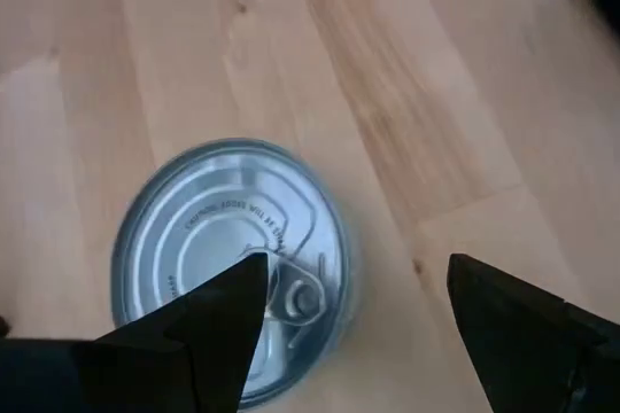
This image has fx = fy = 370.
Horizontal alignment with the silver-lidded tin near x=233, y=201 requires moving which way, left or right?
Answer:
left
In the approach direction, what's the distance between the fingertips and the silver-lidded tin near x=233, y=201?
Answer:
1.7 cm
